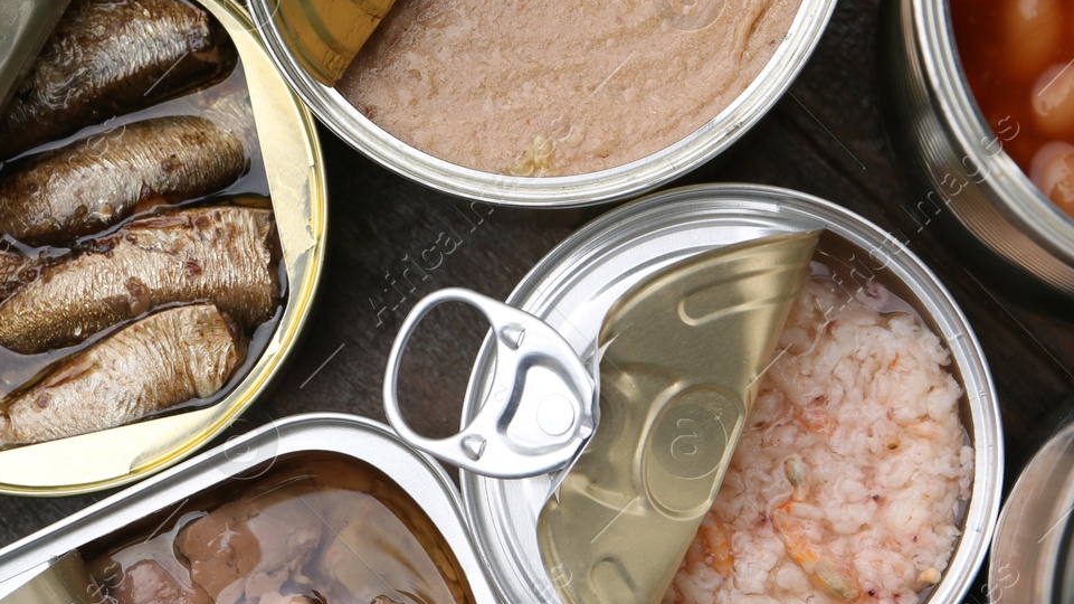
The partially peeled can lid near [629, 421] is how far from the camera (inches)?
8.5in.
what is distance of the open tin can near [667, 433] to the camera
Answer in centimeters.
21.7cm.
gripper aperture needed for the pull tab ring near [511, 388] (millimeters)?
24mm.
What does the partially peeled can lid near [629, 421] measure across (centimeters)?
6.0cm.
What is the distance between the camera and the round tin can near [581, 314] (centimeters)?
23.5cm.
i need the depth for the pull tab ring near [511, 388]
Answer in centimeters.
21.0cm.
